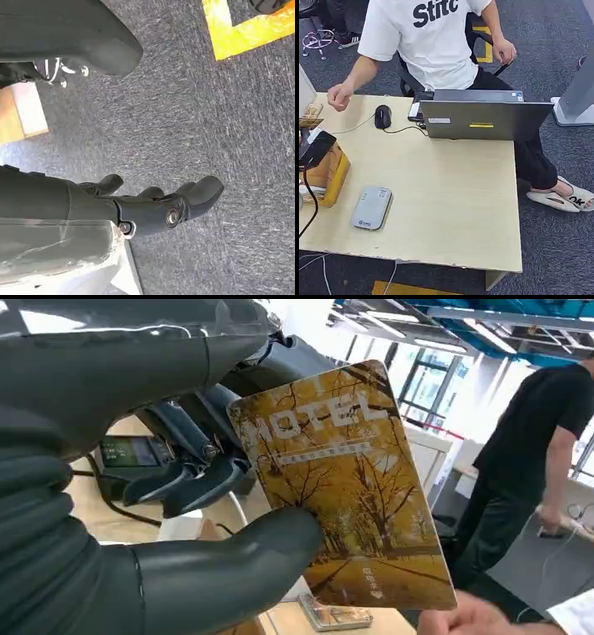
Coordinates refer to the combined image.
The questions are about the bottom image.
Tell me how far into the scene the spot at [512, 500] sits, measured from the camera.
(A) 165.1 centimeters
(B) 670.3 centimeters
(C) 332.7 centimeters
A

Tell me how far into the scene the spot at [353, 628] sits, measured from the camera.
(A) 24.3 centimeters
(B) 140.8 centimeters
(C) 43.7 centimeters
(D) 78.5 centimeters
C

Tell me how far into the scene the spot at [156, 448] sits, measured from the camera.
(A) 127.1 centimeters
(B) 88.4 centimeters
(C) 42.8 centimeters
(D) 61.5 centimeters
D

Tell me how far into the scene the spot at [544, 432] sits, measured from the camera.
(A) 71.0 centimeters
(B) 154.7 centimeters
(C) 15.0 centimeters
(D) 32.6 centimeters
B

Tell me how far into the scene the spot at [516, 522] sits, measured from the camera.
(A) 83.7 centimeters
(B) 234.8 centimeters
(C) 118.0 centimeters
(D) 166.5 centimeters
D

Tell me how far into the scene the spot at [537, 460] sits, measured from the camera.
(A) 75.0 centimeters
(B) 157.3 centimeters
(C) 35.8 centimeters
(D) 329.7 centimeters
B

